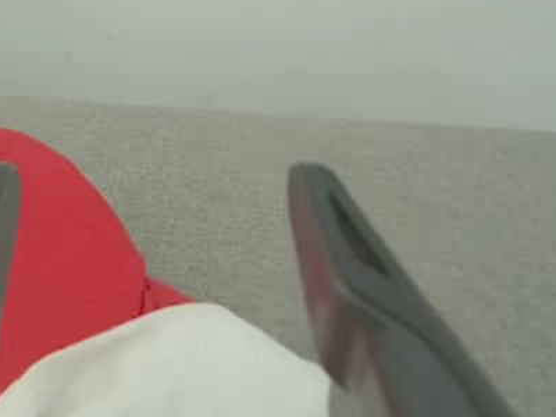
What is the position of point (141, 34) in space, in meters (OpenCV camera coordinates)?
(-0.120, -0.155, 0.583)

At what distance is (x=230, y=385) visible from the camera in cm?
17.4

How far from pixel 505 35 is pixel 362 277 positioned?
0.566 m

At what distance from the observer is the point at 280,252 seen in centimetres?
30.7

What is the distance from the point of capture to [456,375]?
0.255ft

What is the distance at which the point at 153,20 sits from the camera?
0.576 metres

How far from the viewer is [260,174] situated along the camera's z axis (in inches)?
14.24

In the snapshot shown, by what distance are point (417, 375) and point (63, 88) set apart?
58.7cm

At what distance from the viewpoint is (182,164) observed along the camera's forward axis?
14.12 inches

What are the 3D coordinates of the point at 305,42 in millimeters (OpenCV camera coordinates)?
(23, -146, 597)

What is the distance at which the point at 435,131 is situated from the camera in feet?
1.432

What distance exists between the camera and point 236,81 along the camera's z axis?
61.6cm

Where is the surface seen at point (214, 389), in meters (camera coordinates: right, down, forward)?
(-0.016, 0.045, 0.172)

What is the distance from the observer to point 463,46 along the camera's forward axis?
60.7 centimetres
